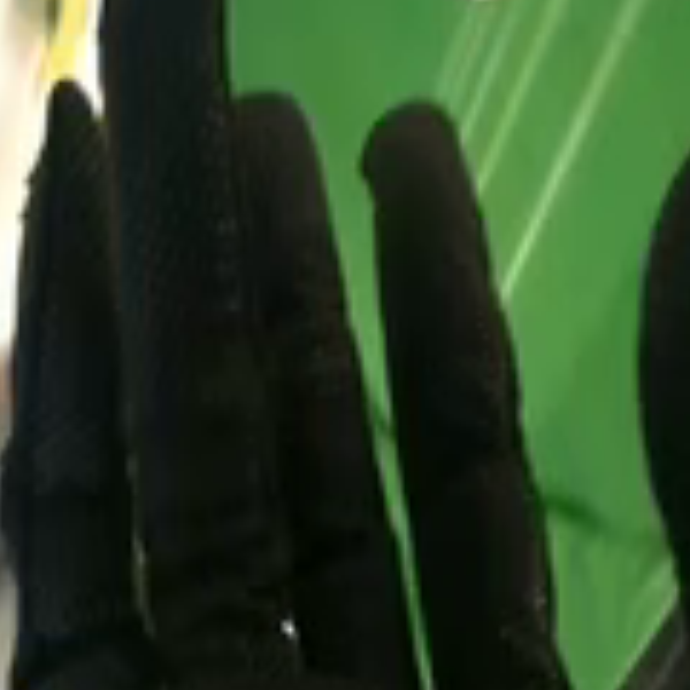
Q1. Where along the depth axis is point 641,600, counting from the camera?
A1. Roughly 1.38 m.

Q2. camera to point 25,140 distance pls
A2. Roughly 0.27 m.

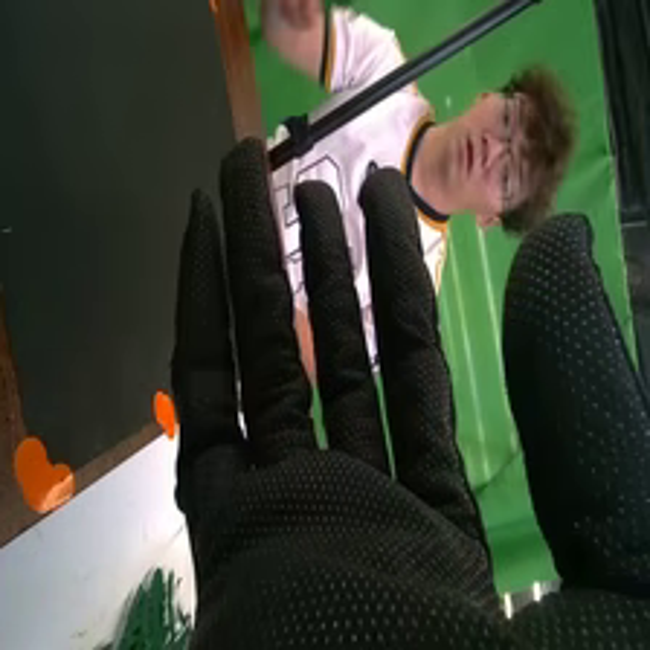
Q3. Where along the depth axis is point 459,346, counting from the camera?
A3. Roughly 1.29 m.

Q4. camera to point 242,33 distance pls
A4. Roughly 0.53 m.

